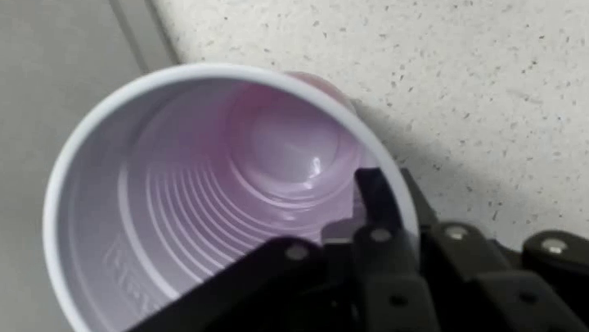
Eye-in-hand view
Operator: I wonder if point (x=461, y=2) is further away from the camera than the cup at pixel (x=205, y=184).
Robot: Yes
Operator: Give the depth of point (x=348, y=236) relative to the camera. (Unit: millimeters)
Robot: 131 millimeters
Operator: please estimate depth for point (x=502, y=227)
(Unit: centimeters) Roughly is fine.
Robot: 31 centimeters
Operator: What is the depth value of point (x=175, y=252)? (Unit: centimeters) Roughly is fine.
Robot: 20 centimeters
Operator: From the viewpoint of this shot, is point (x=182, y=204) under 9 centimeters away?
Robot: No
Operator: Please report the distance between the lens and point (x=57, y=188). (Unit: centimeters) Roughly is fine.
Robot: 16 centimeters
